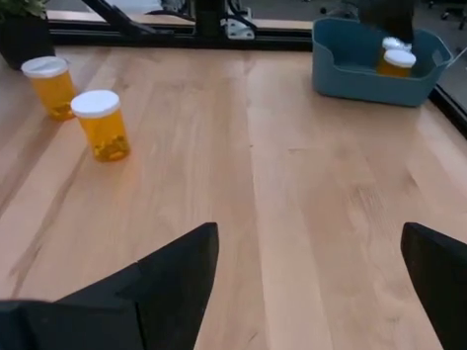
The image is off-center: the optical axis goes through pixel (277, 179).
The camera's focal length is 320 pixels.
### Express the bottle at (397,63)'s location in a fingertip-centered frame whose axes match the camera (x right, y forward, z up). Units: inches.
(6.3, 13.8, 7.3)

